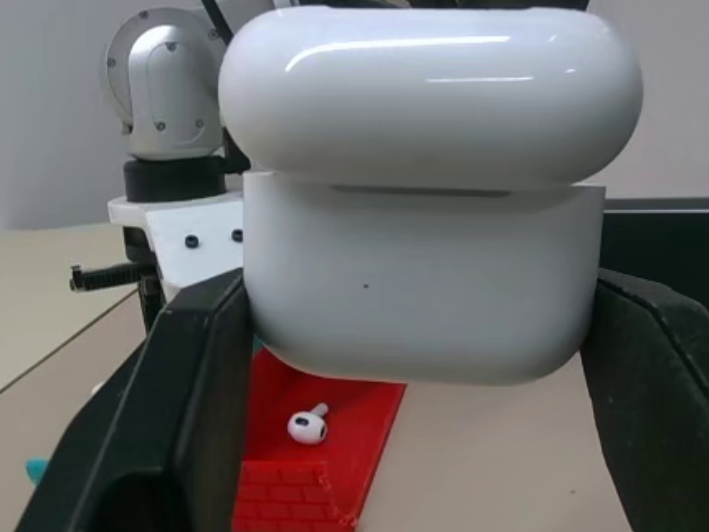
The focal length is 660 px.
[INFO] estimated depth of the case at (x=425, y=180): 8 centimeters.
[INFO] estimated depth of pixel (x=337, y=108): 7 centimeters.
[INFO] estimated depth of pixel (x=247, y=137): 8 centimeters.
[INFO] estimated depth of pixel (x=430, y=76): 7 centimeters.
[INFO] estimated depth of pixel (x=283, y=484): 24 centimeters.
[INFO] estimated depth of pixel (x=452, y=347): 9 centimeters.
